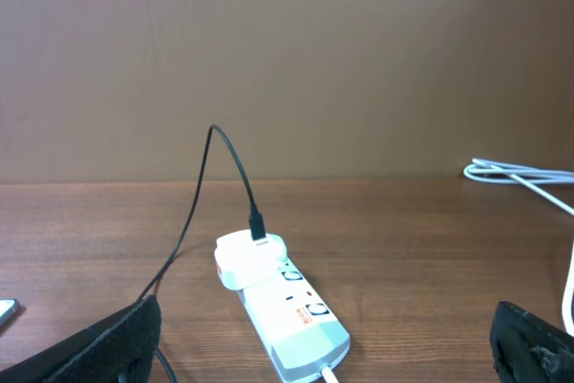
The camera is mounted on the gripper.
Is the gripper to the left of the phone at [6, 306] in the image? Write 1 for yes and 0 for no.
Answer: 0
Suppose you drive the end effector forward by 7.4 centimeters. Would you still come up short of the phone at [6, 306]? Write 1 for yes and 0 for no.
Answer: 1
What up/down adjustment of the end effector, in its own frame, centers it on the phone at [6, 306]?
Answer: 17.2 centimeters down
